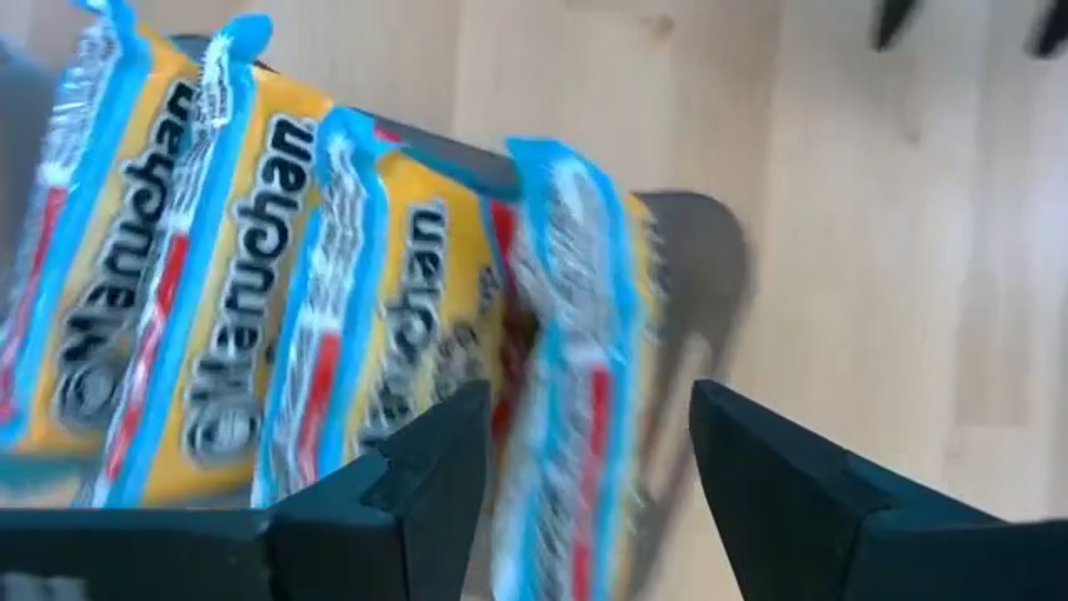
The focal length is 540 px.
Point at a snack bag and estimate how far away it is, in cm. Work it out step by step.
Location: (391, 331)
Opposite edges: (287, 304), (498, 345)
Size in pixels = sqrt((498 - 287)^2 + (345 - 304)^2) = 215 px
Physical size: about 5.4 cm
Depth = focal length * physical size / size in pixels = 540 * 5.4 / 215 = 13.6 cm
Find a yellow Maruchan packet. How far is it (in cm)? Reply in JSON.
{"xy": [184, 434], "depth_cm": 12.4}
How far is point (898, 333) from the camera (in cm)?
24.8
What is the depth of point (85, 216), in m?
0.125
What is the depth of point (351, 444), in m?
0.128
